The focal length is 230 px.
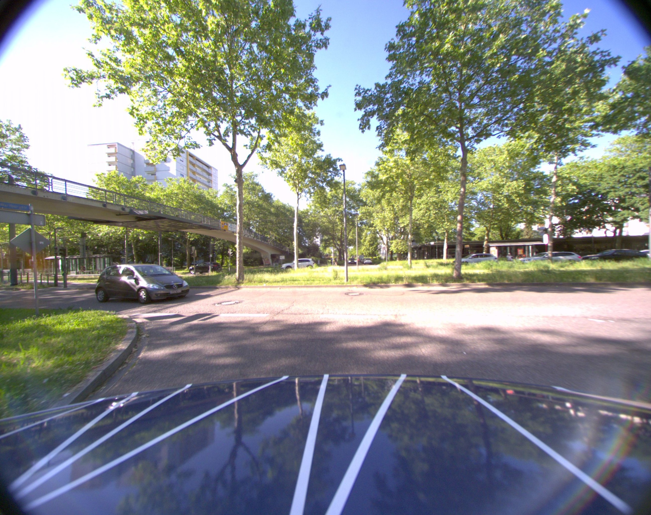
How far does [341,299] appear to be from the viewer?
9.07 meters

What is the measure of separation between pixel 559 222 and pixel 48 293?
203 feet

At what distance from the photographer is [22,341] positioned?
192 inches

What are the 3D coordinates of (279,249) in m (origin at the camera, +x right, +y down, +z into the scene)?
(-11.06, -2.51, 53.91)

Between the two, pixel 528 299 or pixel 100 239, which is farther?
pixel 100 239

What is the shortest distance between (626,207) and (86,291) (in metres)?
63.0

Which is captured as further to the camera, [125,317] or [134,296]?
[134,296]

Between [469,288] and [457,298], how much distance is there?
7.42 ft

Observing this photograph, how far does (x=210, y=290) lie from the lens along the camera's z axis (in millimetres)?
12940

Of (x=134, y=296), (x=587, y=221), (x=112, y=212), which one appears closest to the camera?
(x=134, y=296)

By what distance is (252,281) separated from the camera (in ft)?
46.2

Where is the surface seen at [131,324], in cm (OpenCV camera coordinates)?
(-543, 180, 638)

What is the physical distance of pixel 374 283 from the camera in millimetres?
11967

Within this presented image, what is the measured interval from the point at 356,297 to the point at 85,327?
26.5 ft

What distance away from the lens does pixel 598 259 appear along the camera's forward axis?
19807 mm

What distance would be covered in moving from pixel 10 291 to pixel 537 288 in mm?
31665

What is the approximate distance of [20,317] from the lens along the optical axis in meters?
7.13

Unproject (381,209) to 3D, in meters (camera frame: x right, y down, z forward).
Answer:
(11.61, -10.83, 48.61)

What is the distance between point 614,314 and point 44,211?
25.1 meters

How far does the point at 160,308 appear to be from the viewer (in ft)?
28.4

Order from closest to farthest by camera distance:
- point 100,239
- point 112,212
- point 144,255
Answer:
point 112,212, point 100,239, point 144,255

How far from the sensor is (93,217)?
52.4 feet

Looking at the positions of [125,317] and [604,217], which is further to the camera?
[604,217]
